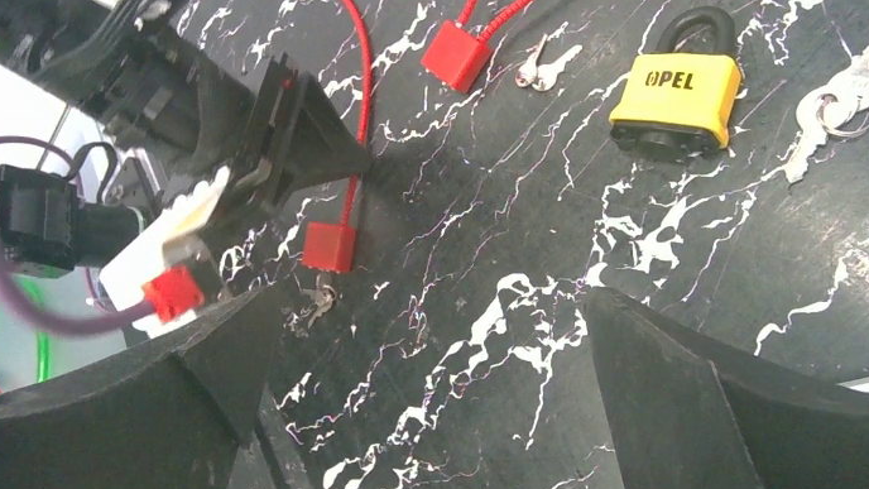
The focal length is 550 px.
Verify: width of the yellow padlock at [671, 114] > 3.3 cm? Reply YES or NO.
YES.
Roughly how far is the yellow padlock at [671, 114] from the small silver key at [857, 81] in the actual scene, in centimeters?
Best guess: 7.2 cm.
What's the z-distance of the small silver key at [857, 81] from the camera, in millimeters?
Estimated at 219 mm.
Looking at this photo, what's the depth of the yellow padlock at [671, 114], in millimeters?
Somewhere near 233 mm.
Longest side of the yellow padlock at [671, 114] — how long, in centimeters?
6.9 cm or so.
